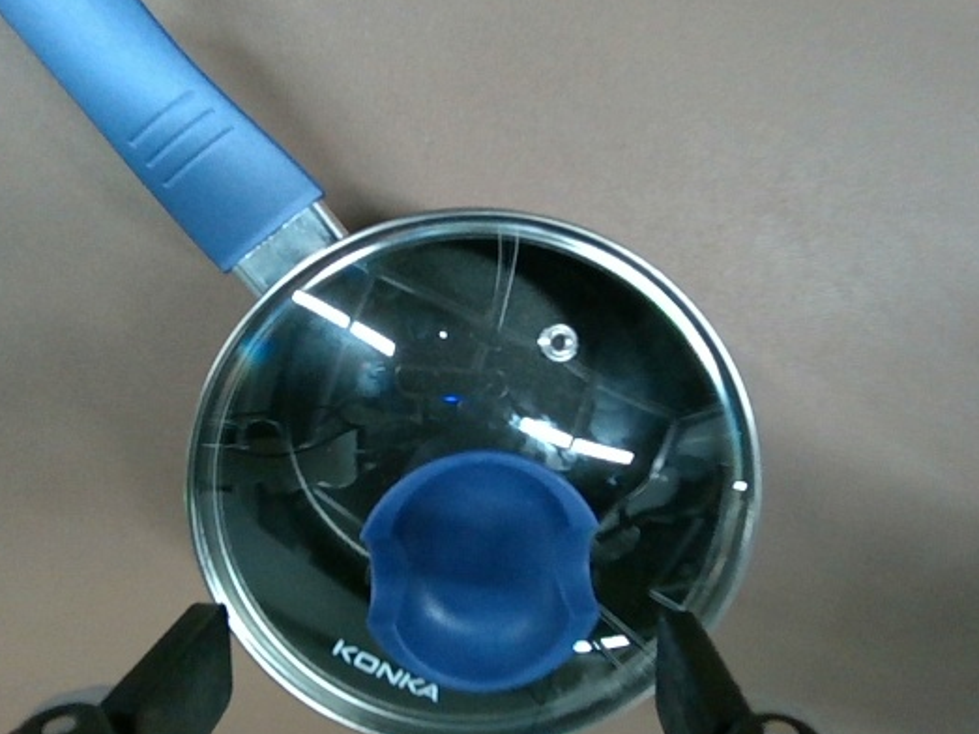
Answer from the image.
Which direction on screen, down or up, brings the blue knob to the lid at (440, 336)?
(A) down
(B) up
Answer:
(B)
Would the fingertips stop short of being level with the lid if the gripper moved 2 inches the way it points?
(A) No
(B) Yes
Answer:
(B)
